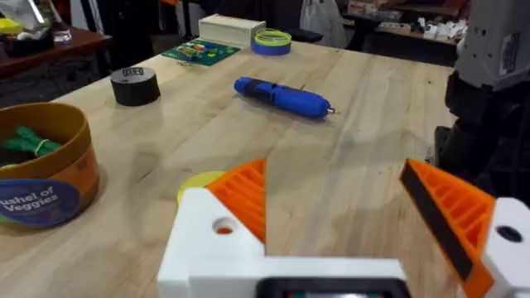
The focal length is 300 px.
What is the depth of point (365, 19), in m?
1.691
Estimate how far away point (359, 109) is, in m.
0.611
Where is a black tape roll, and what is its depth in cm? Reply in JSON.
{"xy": [135, 83], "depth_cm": 57.0}
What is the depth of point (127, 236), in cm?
34.2
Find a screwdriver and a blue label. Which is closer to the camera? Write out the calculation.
Screwdriver: pixel (299, 102), depth ≈ 55.7 cm
Blue label: pixel (39, 201), depth ≈ 31.4 cm
Comparison: 31.4 < 55.7
Closer: blue label
